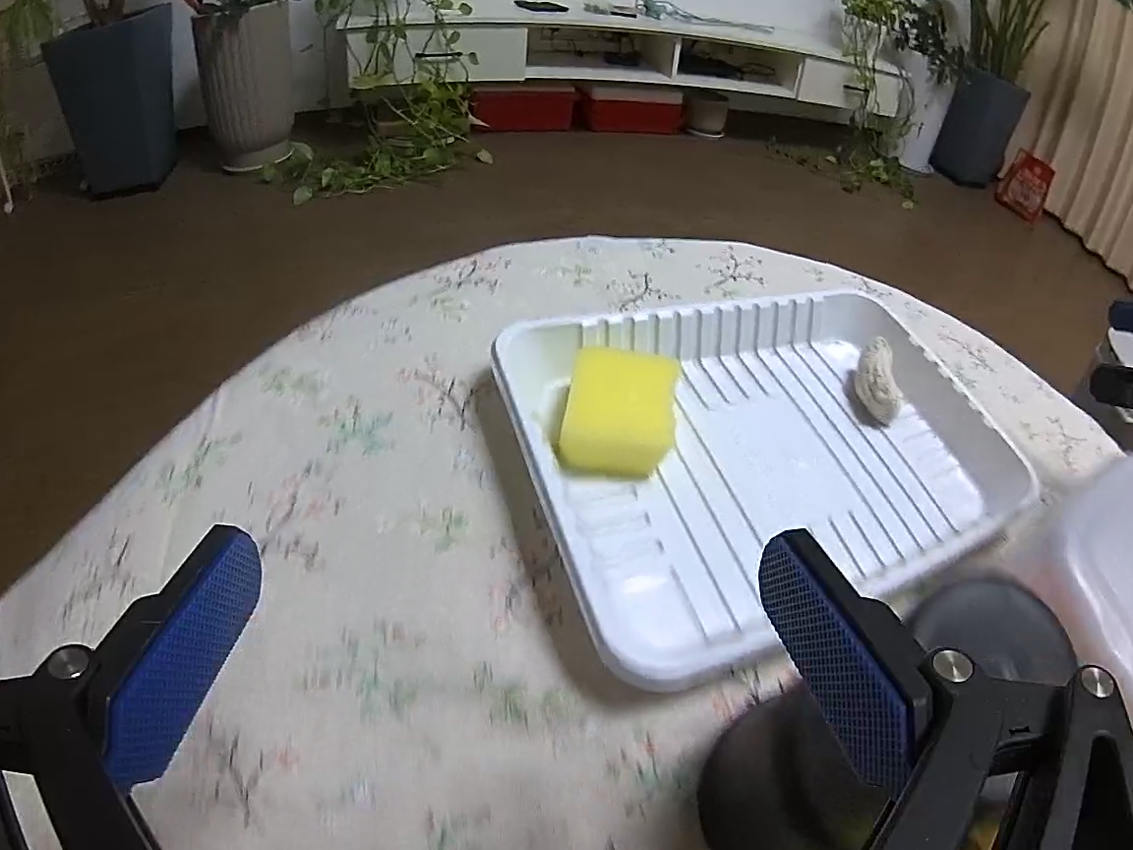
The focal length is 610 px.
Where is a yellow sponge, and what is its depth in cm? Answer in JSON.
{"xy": [618, 414], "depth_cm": 27.7}
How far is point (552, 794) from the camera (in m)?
0.170
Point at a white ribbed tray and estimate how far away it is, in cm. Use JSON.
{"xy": [944, 520], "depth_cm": 25.7}
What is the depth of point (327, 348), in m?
0.339
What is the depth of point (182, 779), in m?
0.157
